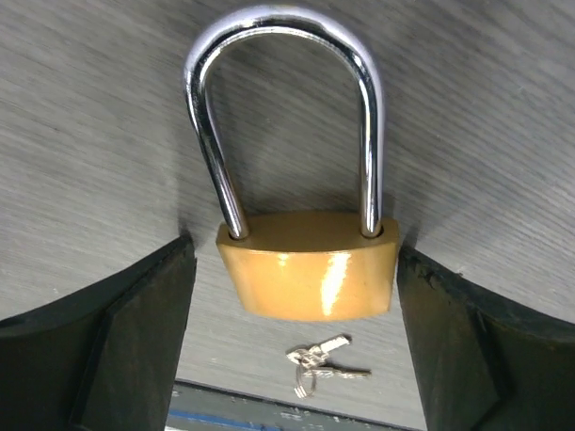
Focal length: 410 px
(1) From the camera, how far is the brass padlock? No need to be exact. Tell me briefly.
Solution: Close to 12cm.
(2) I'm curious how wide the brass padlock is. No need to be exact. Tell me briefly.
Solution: Somewhere near 5cm.
